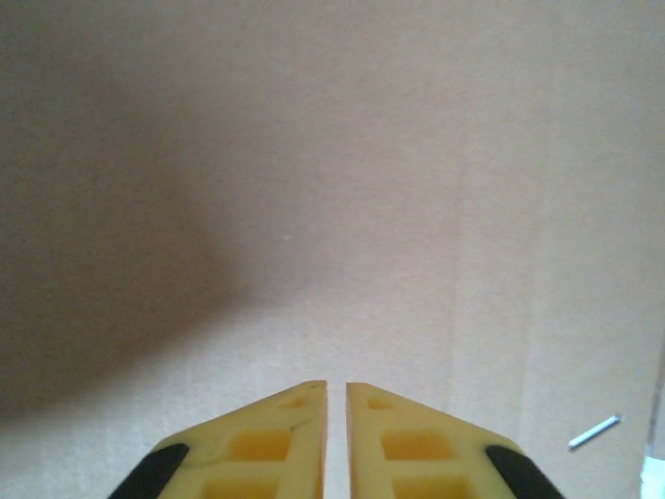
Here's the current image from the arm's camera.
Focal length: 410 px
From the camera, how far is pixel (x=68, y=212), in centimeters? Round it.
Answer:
9 centimeters
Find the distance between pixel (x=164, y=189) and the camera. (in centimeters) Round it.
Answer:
10 centimeters
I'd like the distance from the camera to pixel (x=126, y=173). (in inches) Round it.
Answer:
4 inches
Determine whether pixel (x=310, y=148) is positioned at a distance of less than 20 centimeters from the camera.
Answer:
Yes
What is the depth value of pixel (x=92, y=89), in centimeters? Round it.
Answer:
9 centimeters
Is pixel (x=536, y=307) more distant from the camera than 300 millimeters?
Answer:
No
